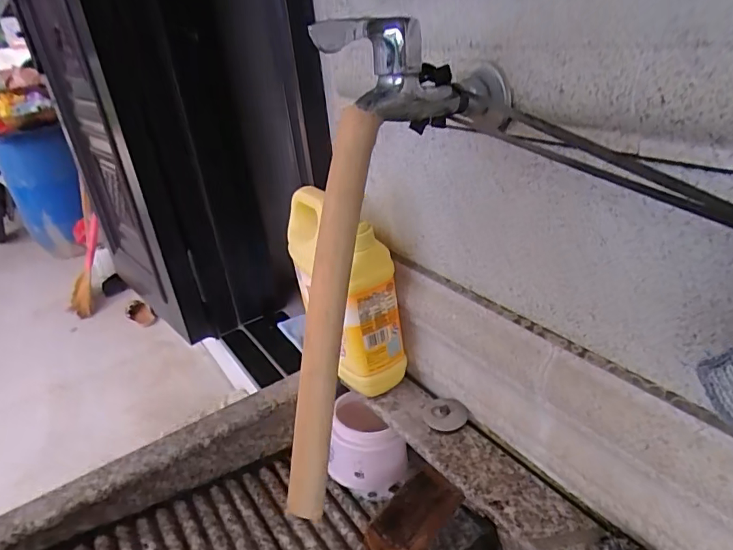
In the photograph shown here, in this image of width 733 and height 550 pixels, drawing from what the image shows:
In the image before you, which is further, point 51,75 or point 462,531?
point 51,75

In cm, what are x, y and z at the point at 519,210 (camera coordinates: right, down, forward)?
(11.9, -5.0, 38.9)

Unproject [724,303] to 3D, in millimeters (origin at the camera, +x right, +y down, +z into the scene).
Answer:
(203, 16, 283)

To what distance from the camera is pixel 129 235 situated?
174.6cm

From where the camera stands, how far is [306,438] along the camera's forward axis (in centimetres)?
30.0

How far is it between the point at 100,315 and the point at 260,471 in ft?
6.831

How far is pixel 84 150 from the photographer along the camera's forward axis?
1.693m

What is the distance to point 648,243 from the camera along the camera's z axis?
1.017ft

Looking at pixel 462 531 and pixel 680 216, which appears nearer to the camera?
pixel 680 216

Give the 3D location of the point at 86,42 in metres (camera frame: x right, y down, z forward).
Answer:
(-0.692, -0.576, 1.229)

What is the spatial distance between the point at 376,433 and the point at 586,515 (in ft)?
0.732

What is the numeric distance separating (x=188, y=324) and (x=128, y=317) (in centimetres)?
86.2

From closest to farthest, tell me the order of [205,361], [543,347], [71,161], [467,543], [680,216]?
[680,216] → [543,347] → [467,543] → [205,361] → [71,161]

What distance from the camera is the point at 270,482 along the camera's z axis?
0.590 m

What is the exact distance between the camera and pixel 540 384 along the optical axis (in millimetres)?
408

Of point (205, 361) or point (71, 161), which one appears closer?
point (205, 361)

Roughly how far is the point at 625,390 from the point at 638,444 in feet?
0.122

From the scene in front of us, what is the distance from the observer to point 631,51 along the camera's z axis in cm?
25.8

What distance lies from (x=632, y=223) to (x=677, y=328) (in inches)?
2.82

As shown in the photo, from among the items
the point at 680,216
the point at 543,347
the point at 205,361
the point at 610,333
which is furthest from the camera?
the point at 205,361

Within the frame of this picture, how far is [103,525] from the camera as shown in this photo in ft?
1.694

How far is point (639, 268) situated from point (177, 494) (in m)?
0.516

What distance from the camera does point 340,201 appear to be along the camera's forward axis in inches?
11.14
